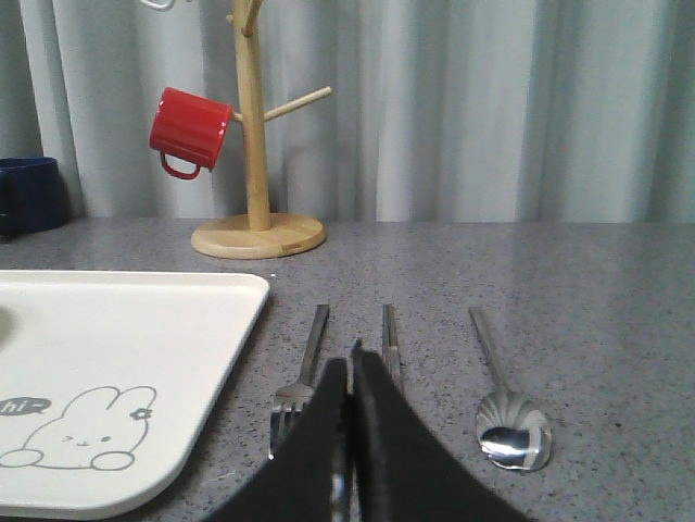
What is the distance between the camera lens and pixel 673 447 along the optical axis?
0.271 metres

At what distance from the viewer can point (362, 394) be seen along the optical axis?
9.4 cm

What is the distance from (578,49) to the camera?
61.2 cm

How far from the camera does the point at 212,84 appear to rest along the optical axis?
64.8 centimetres

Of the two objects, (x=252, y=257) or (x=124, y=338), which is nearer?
(x=124, y=338)

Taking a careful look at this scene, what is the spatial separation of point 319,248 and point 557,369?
29.6 cm

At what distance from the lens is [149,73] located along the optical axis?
666 mm

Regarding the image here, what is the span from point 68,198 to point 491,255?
1.776ft

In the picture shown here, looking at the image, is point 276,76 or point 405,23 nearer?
point 405,23

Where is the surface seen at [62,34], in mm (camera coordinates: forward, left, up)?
(643, 336, 255)

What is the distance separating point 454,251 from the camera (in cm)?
56.8

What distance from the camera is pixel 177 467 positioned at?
0.242 meters

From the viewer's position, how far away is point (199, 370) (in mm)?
343

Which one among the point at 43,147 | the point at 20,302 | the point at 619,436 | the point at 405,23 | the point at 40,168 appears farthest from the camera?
the point at 43,147

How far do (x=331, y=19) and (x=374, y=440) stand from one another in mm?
616

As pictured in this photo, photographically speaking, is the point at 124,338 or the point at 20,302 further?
the point at 20,302

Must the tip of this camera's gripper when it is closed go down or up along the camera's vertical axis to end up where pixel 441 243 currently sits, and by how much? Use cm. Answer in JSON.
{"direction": "up", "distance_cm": 3.8}

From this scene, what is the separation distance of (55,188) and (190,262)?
0.253m

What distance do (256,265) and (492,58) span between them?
358mm

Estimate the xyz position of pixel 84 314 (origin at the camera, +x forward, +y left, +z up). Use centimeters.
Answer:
(42.0, 20.2, -5.2)

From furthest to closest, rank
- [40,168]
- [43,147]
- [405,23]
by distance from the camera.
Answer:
[43,147] > [40,168] > [405,23]

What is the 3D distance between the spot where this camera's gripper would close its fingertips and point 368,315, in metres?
0.304

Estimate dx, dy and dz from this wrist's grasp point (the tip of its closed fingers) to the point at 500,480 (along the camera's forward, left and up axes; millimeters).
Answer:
(136, -70, -76)

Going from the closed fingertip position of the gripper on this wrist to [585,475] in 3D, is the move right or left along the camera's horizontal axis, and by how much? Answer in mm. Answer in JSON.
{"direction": "right", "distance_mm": 111}

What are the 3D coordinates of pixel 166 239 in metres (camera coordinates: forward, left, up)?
(0.609, 0.201, 0.010)

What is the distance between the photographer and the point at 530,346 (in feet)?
1.219

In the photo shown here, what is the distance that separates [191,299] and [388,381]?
1.222ft
